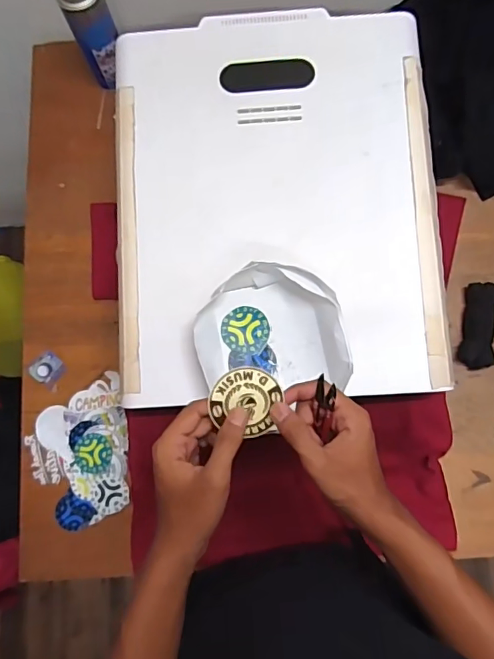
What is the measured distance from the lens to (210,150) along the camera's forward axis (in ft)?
2.076

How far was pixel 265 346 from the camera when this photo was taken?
0.578 m

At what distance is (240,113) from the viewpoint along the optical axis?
2.100 ft

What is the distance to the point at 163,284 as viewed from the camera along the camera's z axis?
604mm

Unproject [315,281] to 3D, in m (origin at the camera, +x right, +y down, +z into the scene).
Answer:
(0.078, -0.053, 0.545)

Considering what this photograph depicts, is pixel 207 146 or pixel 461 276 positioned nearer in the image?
pixel 207 146

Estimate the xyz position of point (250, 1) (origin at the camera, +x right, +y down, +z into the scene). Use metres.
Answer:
(0.006, -0.476, 0.730)

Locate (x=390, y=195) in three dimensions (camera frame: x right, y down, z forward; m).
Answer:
(0.181, -0.167, 0.611)

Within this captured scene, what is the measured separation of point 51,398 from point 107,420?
0.099 m

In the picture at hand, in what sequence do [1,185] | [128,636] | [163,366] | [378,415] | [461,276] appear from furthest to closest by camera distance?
[1,185] > [461,276] > [378,415] > [163,366] > [128,636]

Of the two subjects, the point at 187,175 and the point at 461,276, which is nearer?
the point at 187,175

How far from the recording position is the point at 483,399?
713mm

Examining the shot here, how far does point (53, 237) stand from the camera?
793 mm

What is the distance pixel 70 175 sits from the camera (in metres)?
0.822

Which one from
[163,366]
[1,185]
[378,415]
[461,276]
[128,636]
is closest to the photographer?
[128,636]

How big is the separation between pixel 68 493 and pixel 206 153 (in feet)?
1.700

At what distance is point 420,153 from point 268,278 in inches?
10.12

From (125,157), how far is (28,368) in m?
0.349

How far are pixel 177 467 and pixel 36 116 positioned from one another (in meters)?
0.721

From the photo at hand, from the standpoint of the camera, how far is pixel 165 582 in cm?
38.3

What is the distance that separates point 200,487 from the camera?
1.284 feet

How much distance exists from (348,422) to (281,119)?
42.1 centimetres

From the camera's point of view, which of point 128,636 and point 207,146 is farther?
point 207,146
